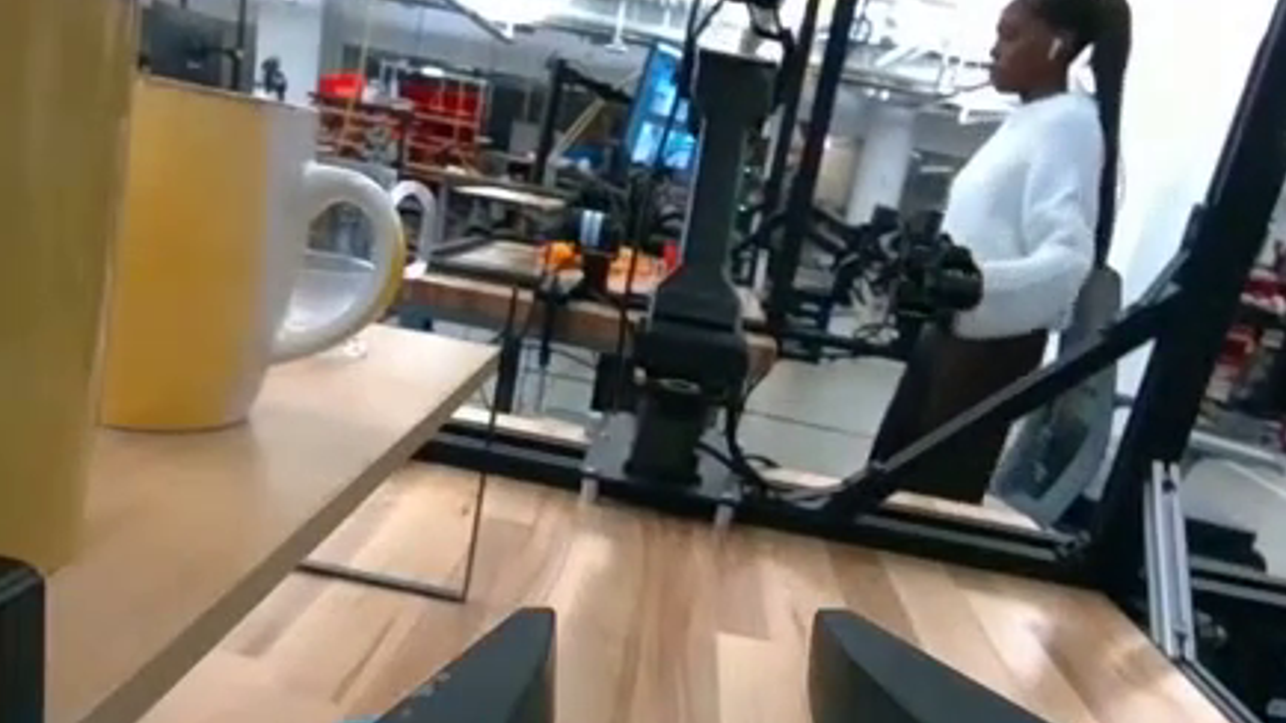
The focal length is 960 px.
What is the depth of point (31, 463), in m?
0.190
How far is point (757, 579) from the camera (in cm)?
66.3
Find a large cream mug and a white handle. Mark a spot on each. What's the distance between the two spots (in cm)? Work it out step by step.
Large cream mug: pixel (232, 188), depth ≈ 26.9 cm
White handle: pixel (330, 185), depth ≈ 29.7 cm
Gap in the image plane ≈ 2.2 cm
Depth gap = 29.7 - 26.9 = 2.8 cm
Straight-line distance = sqrt(gap in the image plane^2 + depth gap^2) = sqrt(2.2^2 + 2.8^2) = 3.6 cm
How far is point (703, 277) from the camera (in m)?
0.757
